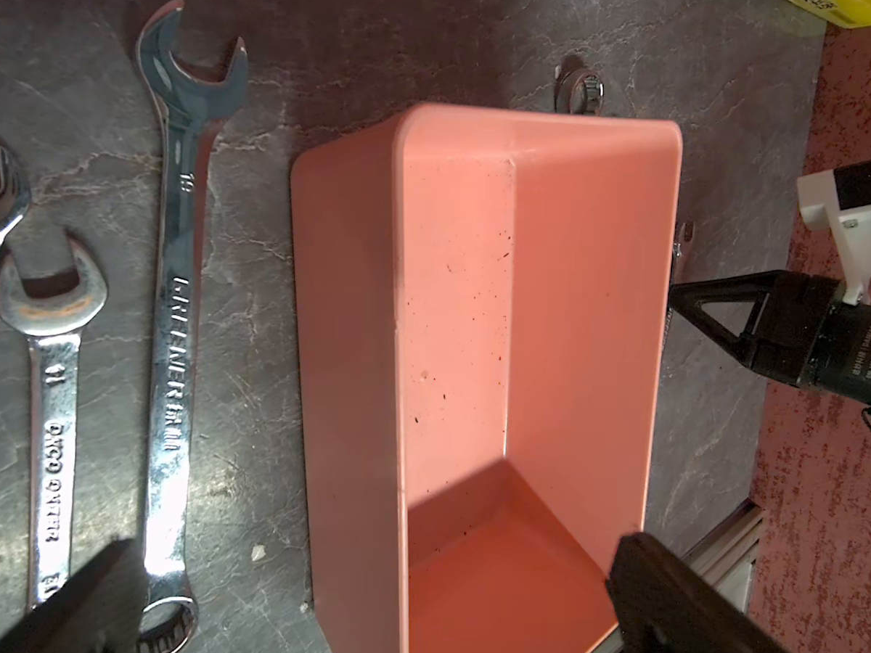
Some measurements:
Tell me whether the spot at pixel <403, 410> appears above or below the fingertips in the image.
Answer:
Above
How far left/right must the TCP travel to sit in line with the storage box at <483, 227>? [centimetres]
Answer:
5.6 cm to the right
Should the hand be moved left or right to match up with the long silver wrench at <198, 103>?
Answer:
Left
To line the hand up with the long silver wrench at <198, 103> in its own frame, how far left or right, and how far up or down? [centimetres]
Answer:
6.5 cm to the left; 6.2 cm up
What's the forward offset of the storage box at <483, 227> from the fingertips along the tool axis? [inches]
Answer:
Approx. 7.3 in
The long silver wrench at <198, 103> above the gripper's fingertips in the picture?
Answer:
Yes
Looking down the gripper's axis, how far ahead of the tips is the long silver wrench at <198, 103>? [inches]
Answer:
Approx. 4.8 in
